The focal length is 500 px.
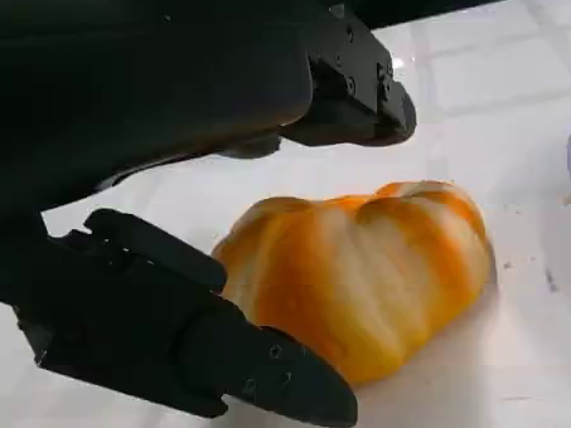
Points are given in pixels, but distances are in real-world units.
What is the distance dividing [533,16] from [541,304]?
0.924 ft

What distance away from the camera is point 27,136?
5.8 cm

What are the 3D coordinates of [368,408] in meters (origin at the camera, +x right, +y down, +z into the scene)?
(0.027, 0.063, 0.155)

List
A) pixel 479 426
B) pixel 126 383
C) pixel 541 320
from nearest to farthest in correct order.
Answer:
pixel 126 383, pixel 479 426, pixel 541 320

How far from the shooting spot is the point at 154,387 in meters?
0.089

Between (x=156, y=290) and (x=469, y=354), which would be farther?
(x=469, y=354)

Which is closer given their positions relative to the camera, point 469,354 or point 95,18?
point 95,18

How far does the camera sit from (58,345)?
0.080 meters

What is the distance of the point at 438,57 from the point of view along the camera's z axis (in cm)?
35.4

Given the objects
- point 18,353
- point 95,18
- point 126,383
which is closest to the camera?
point 95,18

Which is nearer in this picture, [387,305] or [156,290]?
[156,290]

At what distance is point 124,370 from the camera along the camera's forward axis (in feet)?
0.282

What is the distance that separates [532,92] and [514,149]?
0.059 metres

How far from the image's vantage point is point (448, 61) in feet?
1.133

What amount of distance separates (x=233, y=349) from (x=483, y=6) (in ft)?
1.331

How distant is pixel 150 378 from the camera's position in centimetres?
8.9

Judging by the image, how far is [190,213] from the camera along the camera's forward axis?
0.939 ft

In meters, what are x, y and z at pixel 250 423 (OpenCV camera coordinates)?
(-0.012, 0.071, 0.165)

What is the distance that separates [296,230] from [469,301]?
65mm

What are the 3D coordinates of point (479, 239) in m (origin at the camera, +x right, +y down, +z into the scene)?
(0.068, 0.009, 0.170)

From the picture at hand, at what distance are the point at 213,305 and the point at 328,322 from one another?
0.052 meters

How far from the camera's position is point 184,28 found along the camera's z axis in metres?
0.072
